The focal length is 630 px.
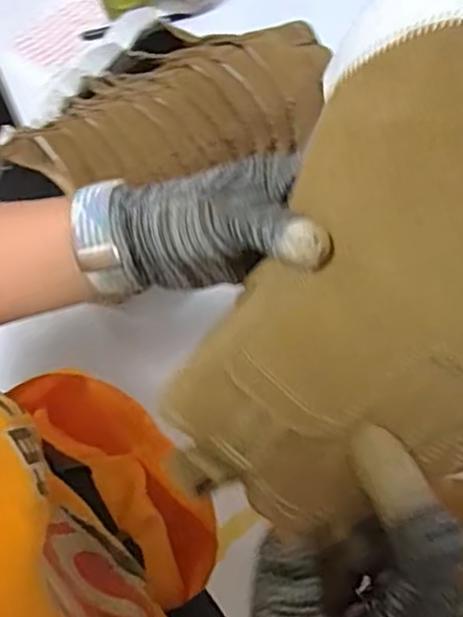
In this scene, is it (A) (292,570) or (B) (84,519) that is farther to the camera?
(B) (84,519)

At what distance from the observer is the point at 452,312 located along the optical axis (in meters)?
0.245

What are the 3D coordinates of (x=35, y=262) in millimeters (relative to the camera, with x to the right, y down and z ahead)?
(-111, -29, 369)

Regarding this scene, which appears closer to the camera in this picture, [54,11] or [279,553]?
[279,553]

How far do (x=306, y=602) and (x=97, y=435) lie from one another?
0.279m

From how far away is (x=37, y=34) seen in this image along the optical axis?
2.740 feet

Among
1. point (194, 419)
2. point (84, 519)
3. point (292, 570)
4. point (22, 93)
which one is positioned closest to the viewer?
point (292, 570)

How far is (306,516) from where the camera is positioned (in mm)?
231

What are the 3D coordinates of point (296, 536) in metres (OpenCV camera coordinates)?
(0.024, 0.078, 0.230)

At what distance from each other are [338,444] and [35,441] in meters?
0.159

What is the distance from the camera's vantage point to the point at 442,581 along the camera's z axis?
0.210 metres

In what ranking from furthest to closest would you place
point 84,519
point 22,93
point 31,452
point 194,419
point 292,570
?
1. point 22,93
2. point 84,519
3. point 31,452
4. point 194,419
5. point 292,570

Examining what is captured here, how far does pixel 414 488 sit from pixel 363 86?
17.1 cm

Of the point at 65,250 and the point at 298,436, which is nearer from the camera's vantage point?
the point at 298,436

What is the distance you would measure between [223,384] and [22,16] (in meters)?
0.798

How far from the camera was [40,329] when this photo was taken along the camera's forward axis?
2.216ft

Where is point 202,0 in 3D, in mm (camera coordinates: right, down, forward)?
(-38, -413, 799)

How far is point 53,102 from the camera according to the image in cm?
65.2

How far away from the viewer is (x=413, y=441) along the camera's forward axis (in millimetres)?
248

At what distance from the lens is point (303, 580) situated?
229 millimetres

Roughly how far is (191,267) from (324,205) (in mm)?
89

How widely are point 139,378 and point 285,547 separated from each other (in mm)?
468

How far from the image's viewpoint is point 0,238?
0.359 m
